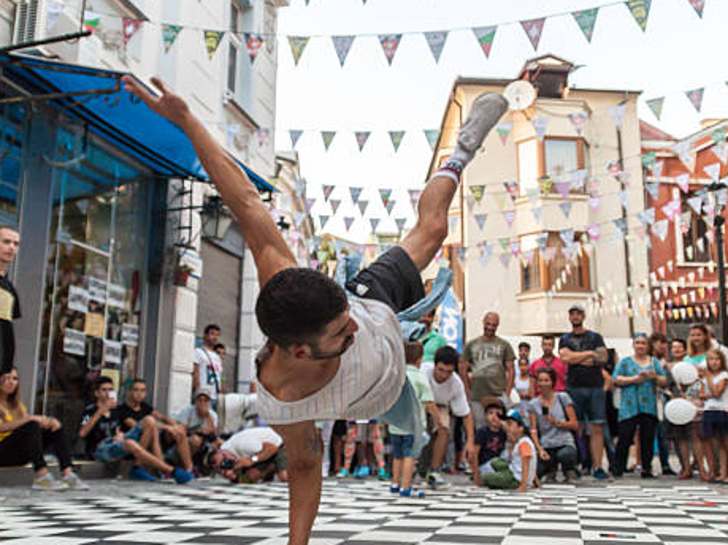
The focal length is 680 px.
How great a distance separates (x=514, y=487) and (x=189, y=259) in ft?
14.9

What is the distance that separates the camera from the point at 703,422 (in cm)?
646

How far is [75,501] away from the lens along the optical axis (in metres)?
4.23

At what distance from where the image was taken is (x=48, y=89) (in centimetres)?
583

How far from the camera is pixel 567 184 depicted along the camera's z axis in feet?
34.4

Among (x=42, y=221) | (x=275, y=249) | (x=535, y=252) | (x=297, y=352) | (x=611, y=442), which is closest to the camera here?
(x=297, y=352)

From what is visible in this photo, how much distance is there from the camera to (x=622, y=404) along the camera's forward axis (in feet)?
22.3

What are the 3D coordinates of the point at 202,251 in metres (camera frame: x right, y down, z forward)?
(-2.08, -0.28, 8.76)

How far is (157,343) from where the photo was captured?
7507 millimetres

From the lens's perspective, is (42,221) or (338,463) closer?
(42,221)

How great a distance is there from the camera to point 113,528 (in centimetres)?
301

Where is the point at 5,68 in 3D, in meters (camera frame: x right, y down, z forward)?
(-2.84, -1.61, 5.41)

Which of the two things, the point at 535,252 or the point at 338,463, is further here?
the point at 535,252

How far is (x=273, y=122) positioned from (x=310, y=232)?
41.1ft

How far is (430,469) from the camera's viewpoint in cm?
566

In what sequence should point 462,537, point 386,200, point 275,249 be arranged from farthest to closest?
point 386,200 → point 462,537 → point 275,249

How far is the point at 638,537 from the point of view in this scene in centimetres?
281

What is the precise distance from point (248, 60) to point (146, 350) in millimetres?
4700

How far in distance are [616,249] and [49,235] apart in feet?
48.2

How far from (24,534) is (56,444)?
7.76 ft

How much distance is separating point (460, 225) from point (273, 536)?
17120 mm

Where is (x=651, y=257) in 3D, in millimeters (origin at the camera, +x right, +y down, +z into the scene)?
(7376, -386, 17480)

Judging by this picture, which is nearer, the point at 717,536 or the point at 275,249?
the point at 275,249
